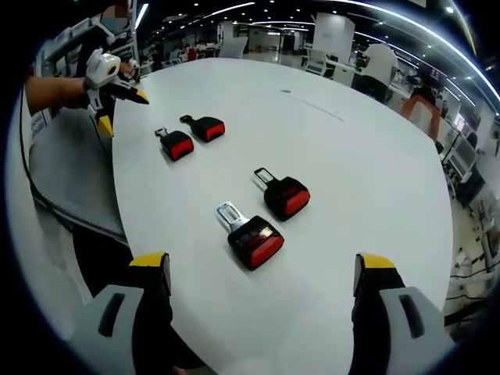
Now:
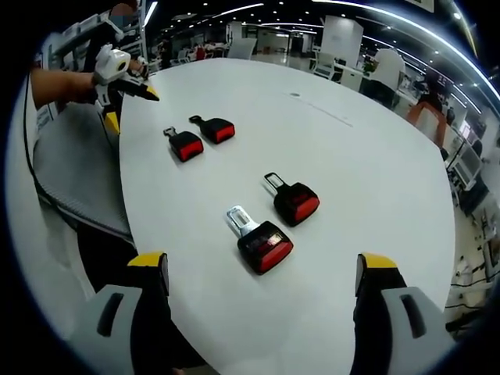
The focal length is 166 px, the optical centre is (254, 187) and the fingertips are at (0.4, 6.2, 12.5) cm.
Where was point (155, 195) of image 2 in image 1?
[147, 195]
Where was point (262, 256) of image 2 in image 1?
[252, 251]
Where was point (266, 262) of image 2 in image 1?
[257, 257]
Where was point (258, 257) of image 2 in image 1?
[248, 252]
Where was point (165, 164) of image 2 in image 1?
[156, 164]
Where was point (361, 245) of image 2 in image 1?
[354, 241]
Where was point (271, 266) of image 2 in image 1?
[262, 262]
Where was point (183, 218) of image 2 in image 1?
[174, 216]
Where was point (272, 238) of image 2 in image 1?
[262, 233]
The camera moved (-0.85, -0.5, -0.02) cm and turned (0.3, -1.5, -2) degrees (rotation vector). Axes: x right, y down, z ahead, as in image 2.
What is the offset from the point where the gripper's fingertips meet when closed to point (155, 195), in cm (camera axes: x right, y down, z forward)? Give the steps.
In image 1: (147, 195)
Lens distortion: too large to triangulate
Depth by eye: about 24.2 cm
Right of the camera: about -16.6 cm
Down from the camera: about 1.3 cm
From the fingertips = (right, down, depth) - fingertips = (-16.6, 1.3, 24.2) - (0.4, 6.2, 12.5) = (-17.0, -4.9, 11.7) cm
Is that point where the fingertips would close? no
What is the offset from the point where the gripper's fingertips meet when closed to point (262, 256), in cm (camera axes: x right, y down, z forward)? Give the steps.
In image 1: (252, 251)
Lens distortion: small
Corrected for the turn = (252, 251) rotated by (-0.3, 1.5, 2) degrees = (254, 252)
Disparity in x = 254 - 262 = -8 px, too small to triangulate
Depth by eye: about 16.8 cm
Right of the camera: about 0.9 cm
Down from the camera: about 7.4 cm
From the fingertips = (right, down, depth) - fingertips = (0.9, 7.4, 16.8) - (0.4, 6.2, 12.5) = (0.5, 1.2, 4.3) cm
Is that point where the fingertips would close? no
